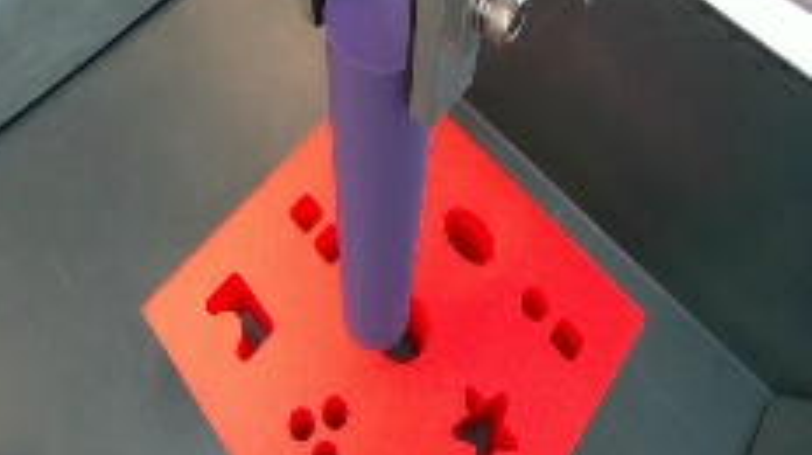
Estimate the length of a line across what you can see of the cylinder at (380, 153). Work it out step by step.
Real size ≈ 3.1 cm
Edge pixels: (332, 157), (430, 150)
Size in the image = √((430 - 332)² + (157 - 150)²) = 98 px
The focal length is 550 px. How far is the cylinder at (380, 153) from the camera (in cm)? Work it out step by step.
Depth = focal length × real size / size in the image = 550 × 3.1 / 98 = 17.4 cm
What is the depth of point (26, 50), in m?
0.47
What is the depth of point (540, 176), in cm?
44.9
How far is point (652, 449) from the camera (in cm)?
36.1
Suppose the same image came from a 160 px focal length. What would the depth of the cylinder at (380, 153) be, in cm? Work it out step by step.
Depth = focal length × real size / size in the image = 160 × 3.1 / 98 = 5.1 cm
